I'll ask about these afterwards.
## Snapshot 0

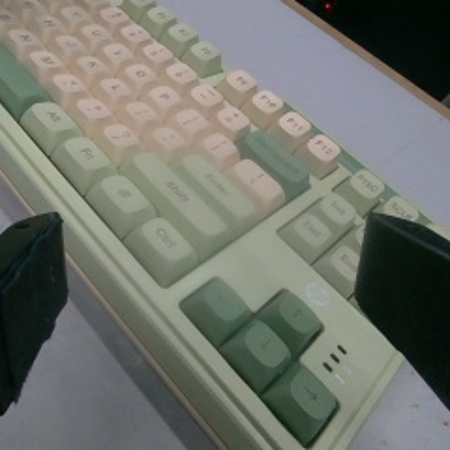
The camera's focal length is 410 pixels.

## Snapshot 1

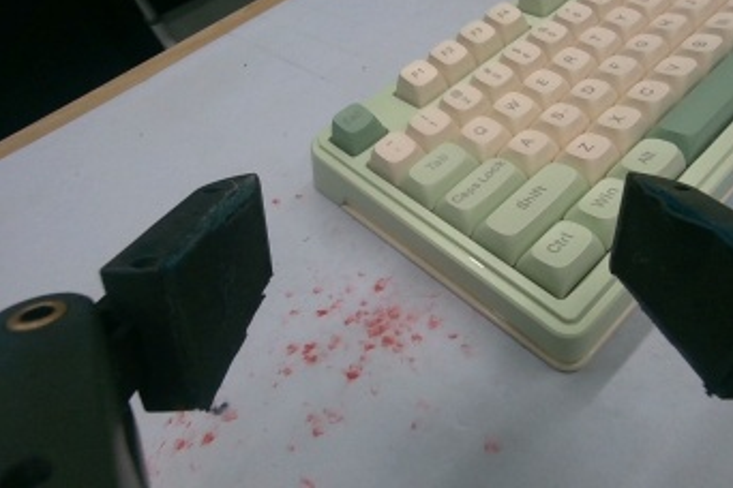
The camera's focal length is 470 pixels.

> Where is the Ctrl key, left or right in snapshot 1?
right
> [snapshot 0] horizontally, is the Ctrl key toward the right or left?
left
